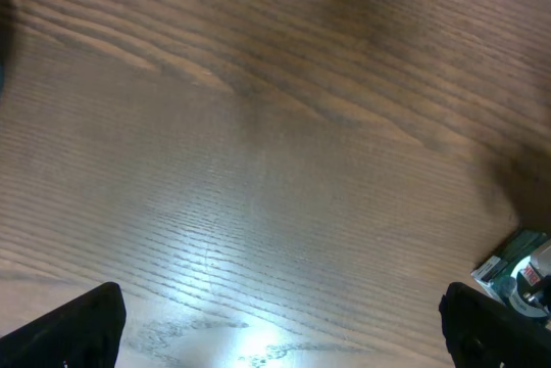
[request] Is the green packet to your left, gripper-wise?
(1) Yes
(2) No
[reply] (2) No
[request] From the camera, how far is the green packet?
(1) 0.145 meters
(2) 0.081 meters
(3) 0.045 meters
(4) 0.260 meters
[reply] (4) 0.260 meters
